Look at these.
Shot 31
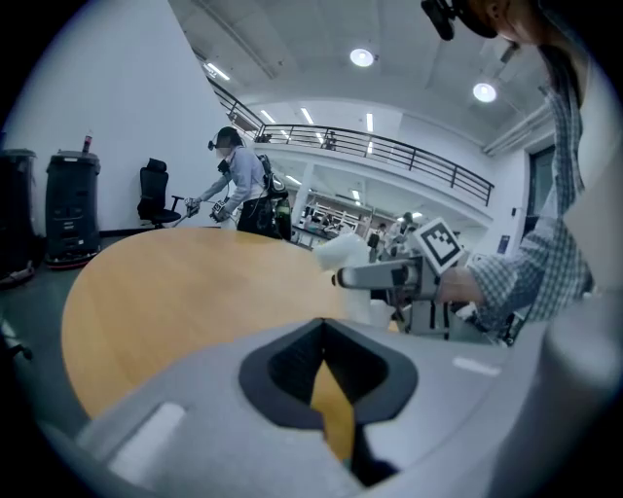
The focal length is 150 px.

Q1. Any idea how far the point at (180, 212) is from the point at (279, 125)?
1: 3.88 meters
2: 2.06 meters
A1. 1: 3.88 meters

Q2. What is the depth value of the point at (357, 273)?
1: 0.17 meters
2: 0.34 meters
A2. 1: 0.17 meters

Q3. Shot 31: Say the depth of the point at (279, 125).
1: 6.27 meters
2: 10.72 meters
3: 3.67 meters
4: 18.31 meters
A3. 3: 3.67 meters

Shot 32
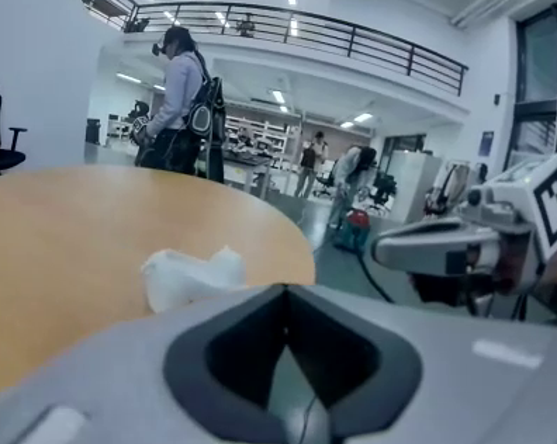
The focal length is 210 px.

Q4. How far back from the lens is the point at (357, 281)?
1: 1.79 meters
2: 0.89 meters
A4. 1: 1.79 meters

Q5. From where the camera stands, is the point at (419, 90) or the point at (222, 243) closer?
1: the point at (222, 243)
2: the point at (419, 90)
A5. 1: the point at (222, 243)

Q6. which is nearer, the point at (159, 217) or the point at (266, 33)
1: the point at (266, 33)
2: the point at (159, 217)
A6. 2: the point at (159, 217)

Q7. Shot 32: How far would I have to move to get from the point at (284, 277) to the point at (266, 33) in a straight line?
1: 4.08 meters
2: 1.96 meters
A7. 1: 4.08 meters

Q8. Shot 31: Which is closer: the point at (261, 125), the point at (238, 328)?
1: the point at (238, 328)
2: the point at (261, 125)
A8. 1: the point at (238, 328)

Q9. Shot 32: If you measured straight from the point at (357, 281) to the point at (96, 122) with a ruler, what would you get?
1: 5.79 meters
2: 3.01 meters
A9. 1: 5.79 meters

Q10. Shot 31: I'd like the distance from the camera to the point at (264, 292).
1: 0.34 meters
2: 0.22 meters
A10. 1: 0.34 meters

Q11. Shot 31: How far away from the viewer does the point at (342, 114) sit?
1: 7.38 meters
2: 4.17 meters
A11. 2: 4.17 meters

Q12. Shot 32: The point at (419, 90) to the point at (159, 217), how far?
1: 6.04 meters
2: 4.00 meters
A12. 2: 4.00 meters

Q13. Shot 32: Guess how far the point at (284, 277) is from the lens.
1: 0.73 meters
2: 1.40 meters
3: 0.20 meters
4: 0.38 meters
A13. 4: 0.38 meters

